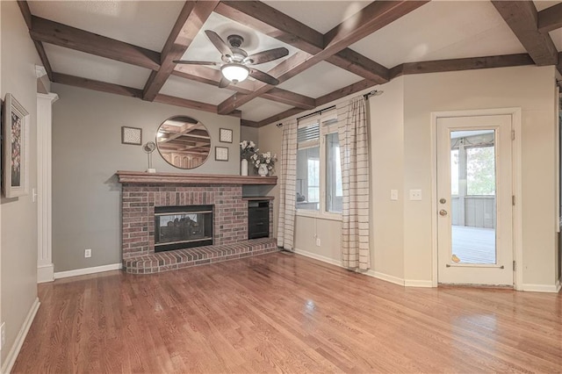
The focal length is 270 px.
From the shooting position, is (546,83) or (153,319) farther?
(546,83)

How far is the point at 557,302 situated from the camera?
2.79 m

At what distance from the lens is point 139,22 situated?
251cm

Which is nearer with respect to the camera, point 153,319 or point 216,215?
point 153,319

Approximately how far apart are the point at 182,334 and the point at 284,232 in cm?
301

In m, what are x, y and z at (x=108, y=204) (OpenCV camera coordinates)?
(-2.50, 0.25, 3.98)

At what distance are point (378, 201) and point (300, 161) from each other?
1.86 m

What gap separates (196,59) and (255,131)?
2.92m

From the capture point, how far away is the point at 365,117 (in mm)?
3730

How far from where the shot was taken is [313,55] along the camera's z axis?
2830 millimetres

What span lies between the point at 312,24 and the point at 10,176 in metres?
2.60

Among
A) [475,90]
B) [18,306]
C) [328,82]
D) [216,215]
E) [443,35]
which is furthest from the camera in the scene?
[216,215]

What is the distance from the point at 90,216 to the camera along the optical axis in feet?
12.6

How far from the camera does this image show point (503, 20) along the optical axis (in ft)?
7.98

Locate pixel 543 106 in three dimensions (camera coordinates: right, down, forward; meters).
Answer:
(2.89, -0.88, 3.02)

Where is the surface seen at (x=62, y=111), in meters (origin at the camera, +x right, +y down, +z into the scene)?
(-2.92, -1.02, 3.68)

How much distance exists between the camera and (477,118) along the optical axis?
10.5 feet

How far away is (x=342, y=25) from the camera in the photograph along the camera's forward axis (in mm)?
2467

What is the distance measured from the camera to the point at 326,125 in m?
4.51

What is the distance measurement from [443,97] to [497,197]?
1328mm

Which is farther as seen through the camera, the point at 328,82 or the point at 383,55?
the point at 328,82

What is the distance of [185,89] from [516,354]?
4.68m

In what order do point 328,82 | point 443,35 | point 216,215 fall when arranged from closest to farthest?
point 443,35
point 328,82
point 216,215
